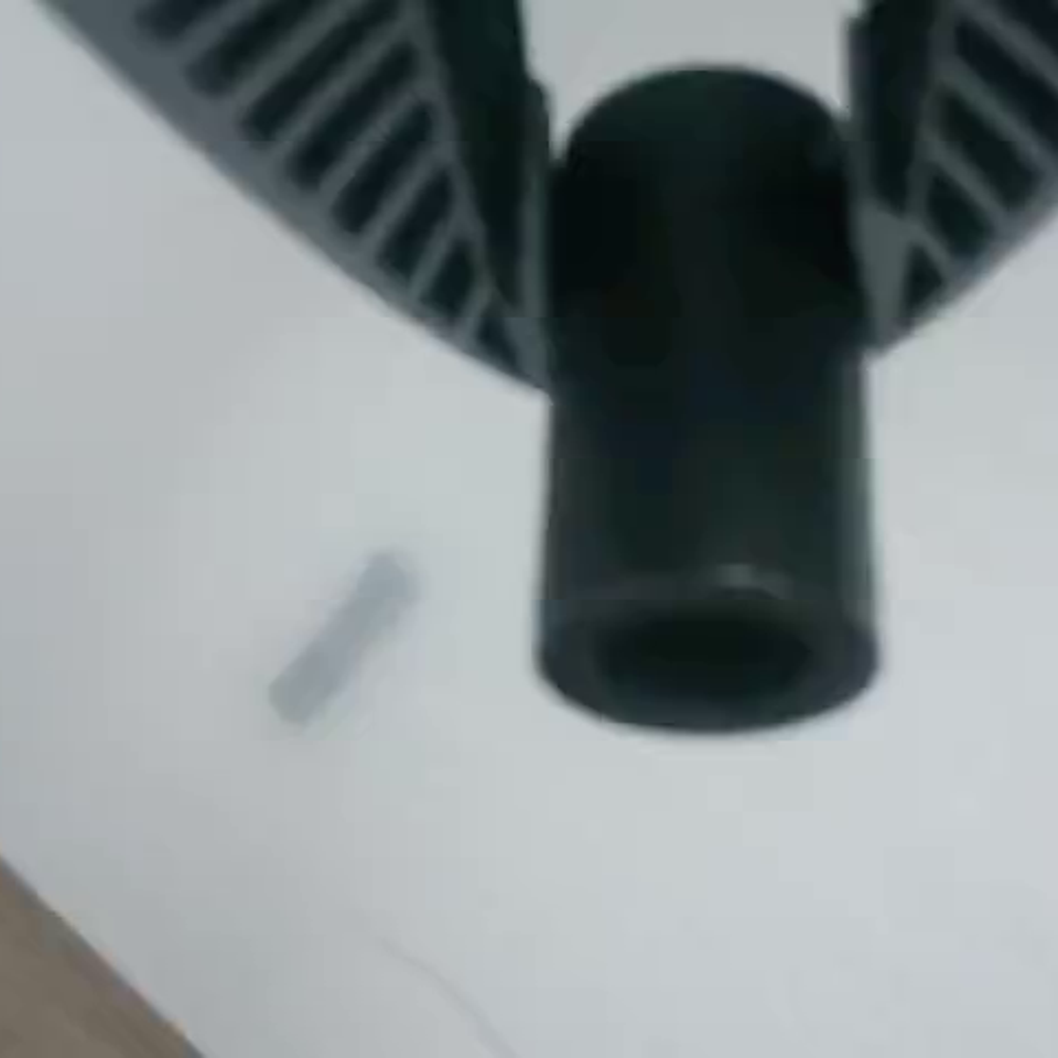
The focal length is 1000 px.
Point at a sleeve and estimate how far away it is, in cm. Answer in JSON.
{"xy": [699, 483], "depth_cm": 8.8}
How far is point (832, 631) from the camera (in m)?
0.089
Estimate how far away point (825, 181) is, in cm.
10.5
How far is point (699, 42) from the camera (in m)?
0.248
